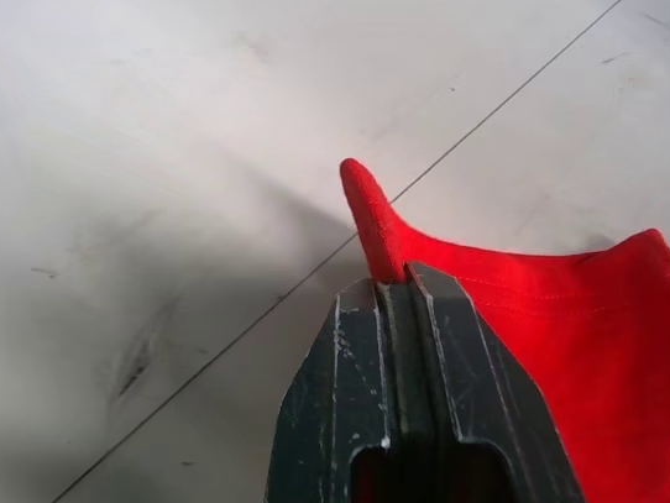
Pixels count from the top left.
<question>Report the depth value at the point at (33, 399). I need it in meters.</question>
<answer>From the lens, the point at (33, 399) is about 0.108 m away.</answer>
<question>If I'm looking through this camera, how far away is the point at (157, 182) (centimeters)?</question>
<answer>Relative to the camera, the point at (157, 182) sits at a depth of 14.6 cm.</answer>
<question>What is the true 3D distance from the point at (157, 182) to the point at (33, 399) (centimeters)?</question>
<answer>The actual distance between the point at (157, 182) and the point at (33, 399) is close to 6.7 cm.</answer>
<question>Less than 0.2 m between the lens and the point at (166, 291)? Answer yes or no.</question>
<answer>Yes</answer>
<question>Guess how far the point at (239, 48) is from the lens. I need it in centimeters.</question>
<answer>In this image, the depth of the point at (239, 48) is roughly 18.7 cm.</answer>
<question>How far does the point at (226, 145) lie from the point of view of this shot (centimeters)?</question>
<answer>From the viewpoint of this photo, the point at (226, 145) is 15.8 cm away.</answer>
